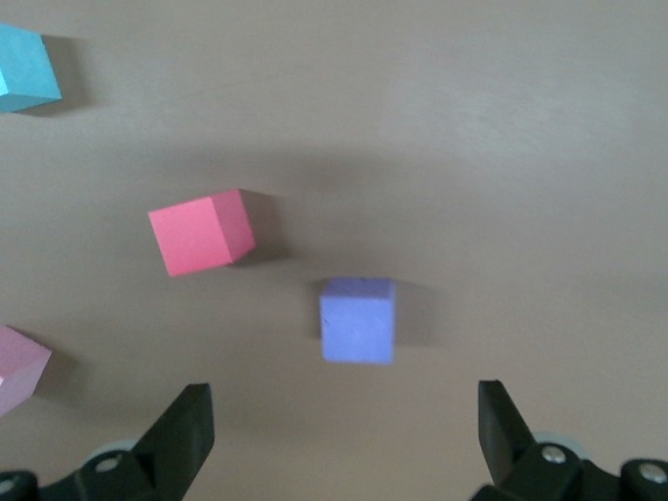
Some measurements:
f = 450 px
Placing cropped thumbnails of the light-blue cube @ column 356, row 307 and the red block @ column 203, row 232 side by side in their original left-to-right order, which would be at the right end, the light-blue cube @ column 356, row 307 or the red block @ column 203, row 232?
=> The light-blue cube.
To decrease the gap between the red block @ column 203, row 232 and the light-blue cube @ column 356, row 307 by moving only the red block @ column 203, row 232, do I sweep it left or right in the image?
=> Right.
